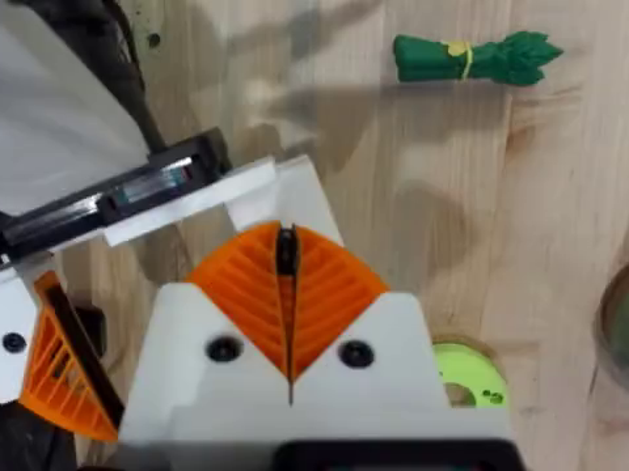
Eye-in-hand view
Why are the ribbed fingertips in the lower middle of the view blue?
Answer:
They aren't blue; those ribbed fingertips are orange.
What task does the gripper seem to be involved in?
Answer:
Picking up objects from a table
For this image, determine the depth of the green vegetable at (472, 59). In cm, please. Round it. Answer in JSON.
Answer:
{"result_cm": 32}
how far between the green vegetable at (472, 59) and the spot at pixel (194, 76)
In cm, please. Round it. Answer in JSON.
Answer:
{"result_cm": 20}
For the log: distance between the spot at pixel (527, 24) and the spot at pixel (139, 128)? In cm, please. Round it. Answer in JSON.
Answer:
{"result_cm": 28}
is the spot at pixel (501, 209) behind the spot at pixel (139, 128) depth-wise
Answer in JSON.
Answer:
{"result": true}
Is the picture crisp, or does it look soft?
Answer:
The picture looks somewhat soft and blurry.
